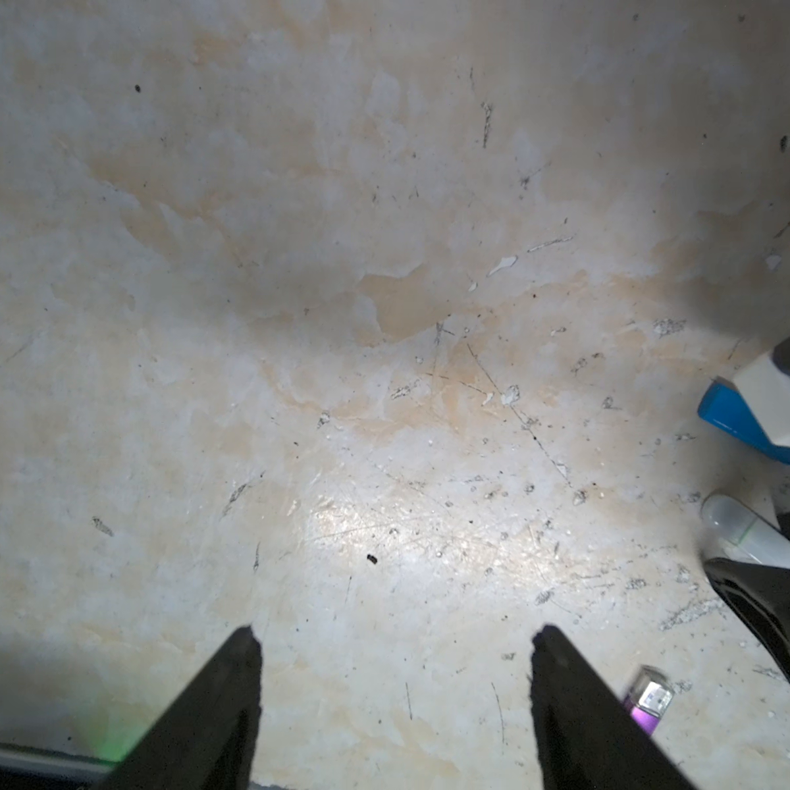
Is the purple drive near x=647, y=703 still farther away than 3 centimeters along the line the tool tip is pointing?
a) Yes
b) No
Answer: a)
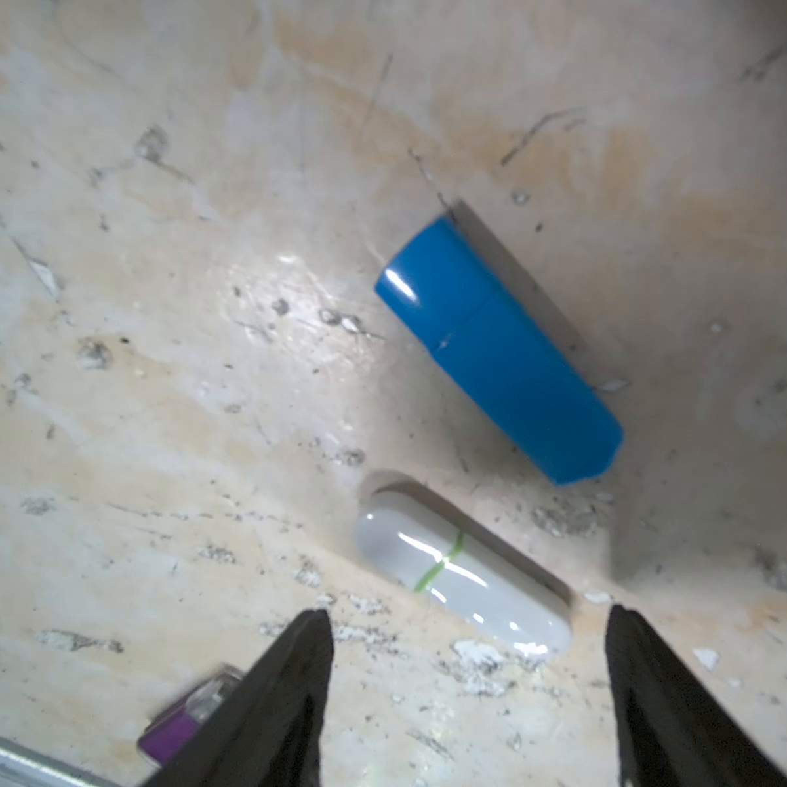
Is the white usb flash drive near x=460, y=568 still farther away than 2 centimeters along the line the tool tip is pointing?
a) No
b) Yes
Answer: a)
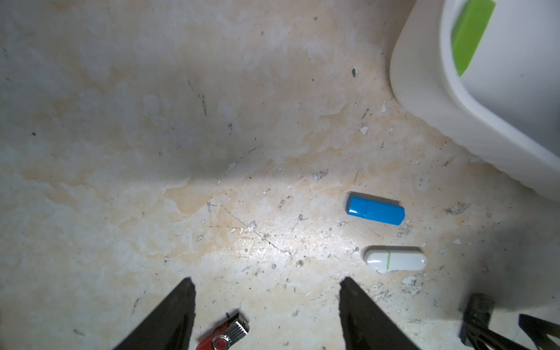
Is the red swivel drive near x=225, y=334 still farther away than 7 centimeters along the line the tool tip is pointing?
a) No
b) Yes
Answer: a)
